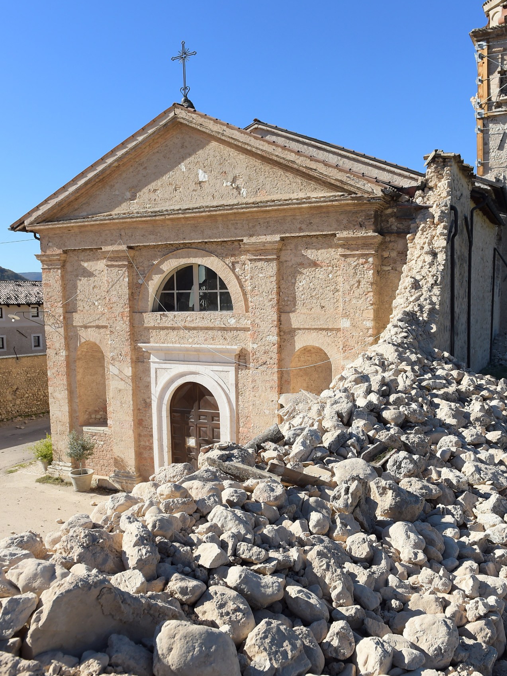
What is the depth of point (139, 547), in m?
2.555
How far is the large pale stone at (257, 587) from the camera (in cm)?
255.3
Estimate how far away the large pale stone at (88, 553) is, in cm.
250.8
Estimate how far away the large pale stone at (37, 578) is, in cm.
222.9
